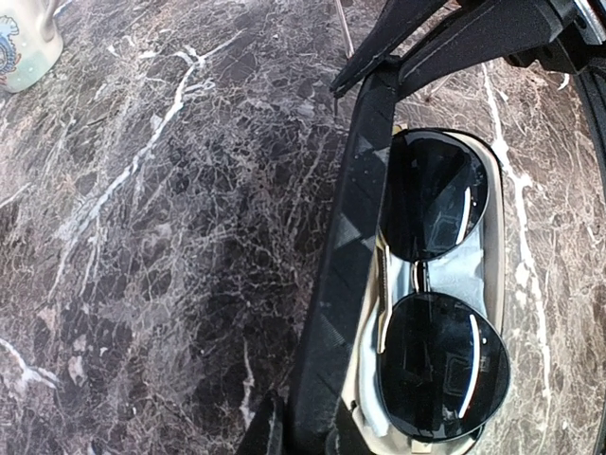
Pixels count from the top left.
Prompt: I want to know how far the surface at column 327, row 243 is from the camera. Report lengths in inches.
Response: Roughly 3.2 inches

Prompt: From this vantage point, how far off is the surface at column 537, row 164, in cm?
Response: Roughly 18.2 centimetres

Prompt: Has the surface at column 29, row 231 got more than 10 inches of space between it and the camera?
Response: No

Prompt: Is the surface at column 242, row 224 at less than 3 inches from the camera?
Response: No

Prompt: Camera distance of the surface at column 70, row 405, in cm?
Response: Roughly 13.1 centimetres

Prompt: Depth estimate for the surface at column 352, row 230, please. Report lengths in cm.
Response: Roughly 8.2 centimetres

